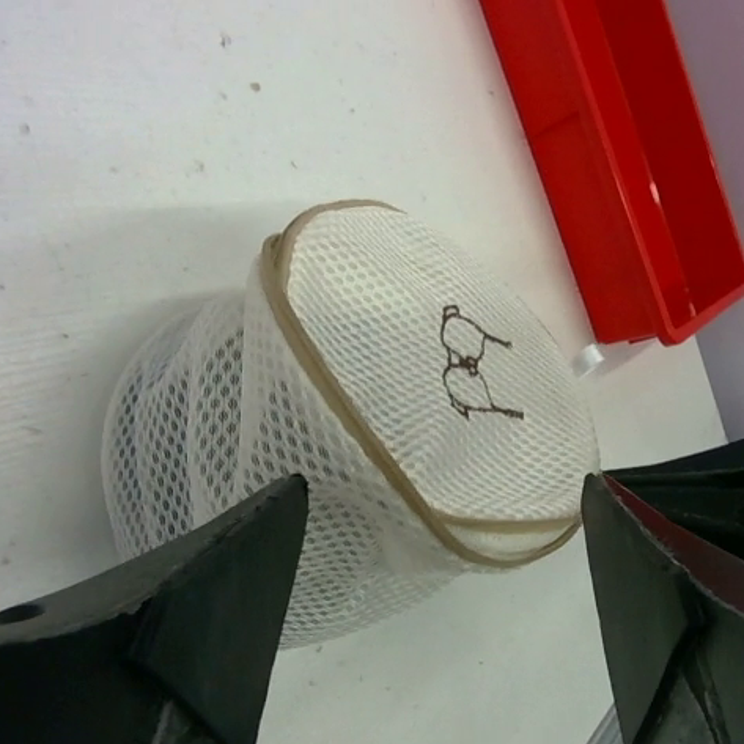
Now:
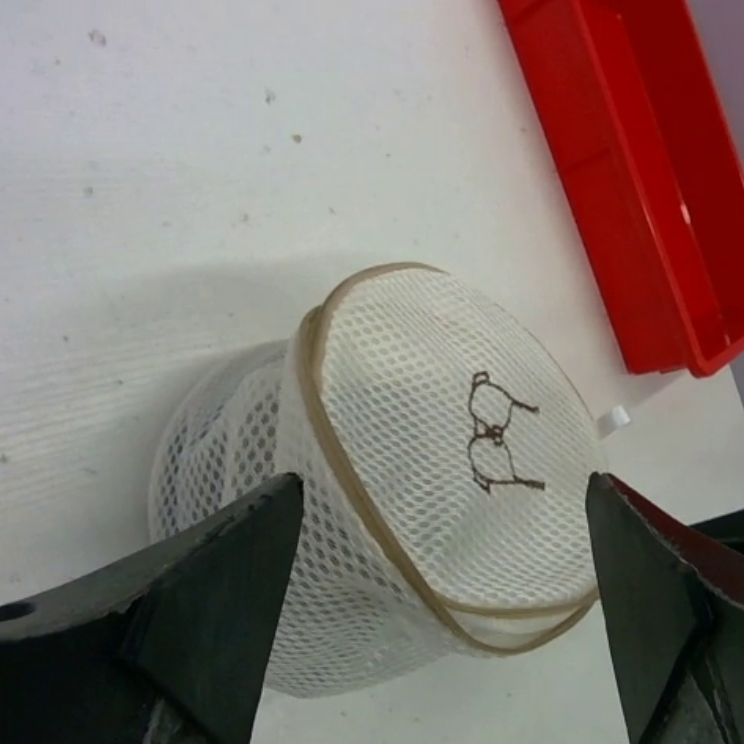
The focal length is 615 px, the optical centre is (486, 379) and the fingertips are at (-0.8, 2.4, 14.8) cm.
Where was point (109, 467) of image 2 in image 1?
[55, 426]
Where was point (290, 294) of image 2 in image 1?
[249, 248]
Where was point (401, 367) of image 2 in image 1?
[370, 295]
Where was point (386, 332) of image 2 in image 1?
[352, 260]
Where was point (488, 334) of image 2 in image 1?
[455, 271]
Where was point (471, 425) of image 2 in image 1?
[444, 355]
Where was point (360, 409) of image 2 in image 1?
[331, 333]
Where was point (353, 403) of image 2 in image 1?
[322, 326]
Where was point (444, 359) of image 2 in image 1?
[413, 290]
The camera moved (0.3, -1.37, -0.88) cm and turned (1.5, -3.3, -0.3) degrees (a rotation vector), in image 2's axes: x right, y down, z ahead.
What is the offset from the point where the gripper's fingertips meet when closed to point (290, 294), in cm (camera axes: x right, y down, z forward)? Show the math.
In image 1: (249, 248)
Lens distortion: small
With the camera's turn undone = (249, 248) rotated by (-1.5, 3.3, 0.3) degrees = (291, 266)
Shift in y = 266 − 294 = -28 px
Pixels from centre = 266 − 379 = -113 px
Depth = (focal length × move down − pixels from centre × move ahead) / shift = (615 × (-1.37) − (-113) × (-0.88)) / (-28) = (-842.55 − 99.44) / (-28) = -941.99 / (-28) = 33.6 cm
Right of the camera = (x − centre x) × depth / focal length = (290 − 486) × 33.6 / 615 = -10.7 cm
Down from the camera = (y − centre y) × depth / focal length = (294 − 379) × 33.6 / 615 = -4.6 cm
From the fingertips = (right, down, depth) − fingertips = (-10.7, -4.6, 33.6) − (-0.8, 2.4, 14.8) = (-9.9, -7.0, 18.8) cm
If I closed now, would that point be between the fingertips? no
